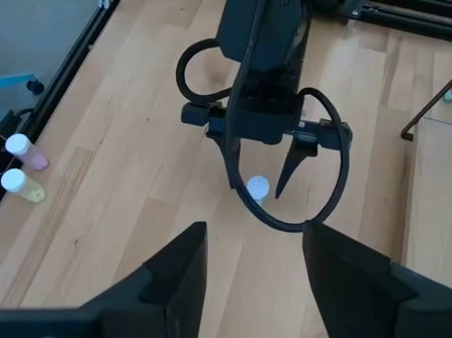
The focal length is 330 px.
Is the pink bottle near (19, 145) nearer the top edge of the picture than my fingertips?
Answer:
yes
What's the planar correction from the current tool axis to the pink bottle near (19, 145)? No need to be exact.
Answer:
left: 27cm, down: 5cm
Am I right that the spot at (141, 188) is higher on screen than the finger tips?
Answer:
yes
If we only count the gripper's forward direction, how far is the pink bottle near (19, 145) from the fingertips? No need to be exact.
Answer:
approx. 30cm
